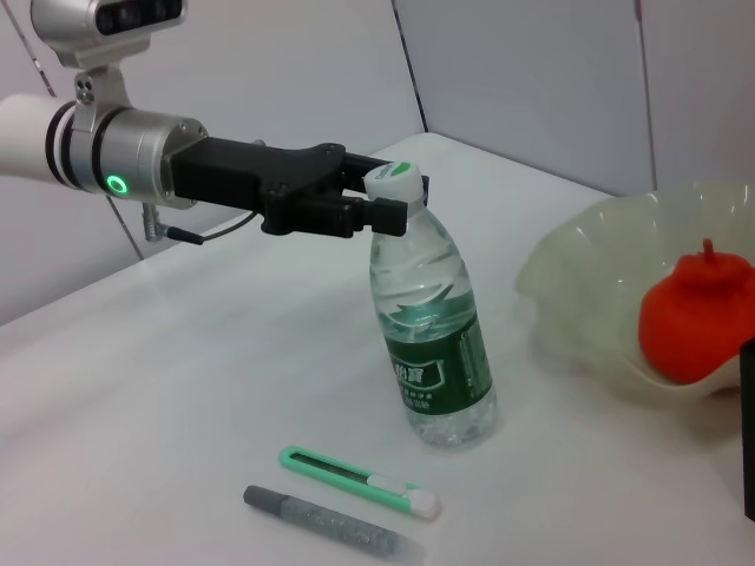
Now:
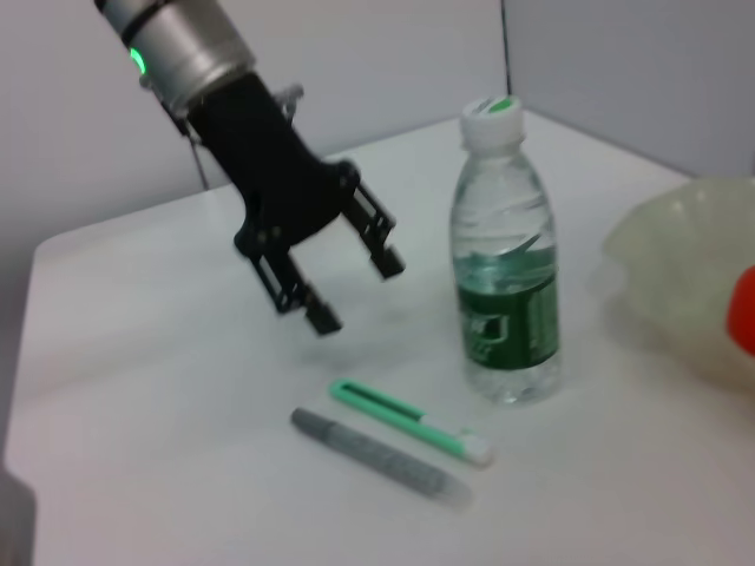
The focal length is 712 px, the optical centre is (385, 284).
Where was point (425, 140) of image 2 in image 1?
hidden
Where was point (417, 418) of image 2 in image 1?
[364, 478]
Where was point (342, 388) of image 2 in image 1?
[291, 457]
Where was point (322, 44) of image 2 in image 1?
[232, 96]
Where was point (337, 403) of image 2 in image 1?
[288, 473]
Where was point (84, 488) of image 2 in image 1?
out of view
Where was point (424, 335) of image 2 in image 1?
[365, 385]
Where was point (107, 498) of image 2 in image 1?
out of view
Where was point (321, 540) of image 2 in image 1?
out of view
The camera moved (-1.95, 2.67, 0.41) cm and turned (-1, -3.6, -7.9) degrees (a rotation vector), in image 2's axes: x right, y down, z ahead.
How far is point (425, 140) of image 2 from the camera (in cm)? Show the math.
Match in image 1: hidden, so can't triangulate
Estimated depth ≈ 86.0 cm
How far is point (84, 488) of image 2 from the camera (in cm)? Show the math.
Match in image 1: out of view, so can't triangulate
Estimated depth ≈ 43.4 cm
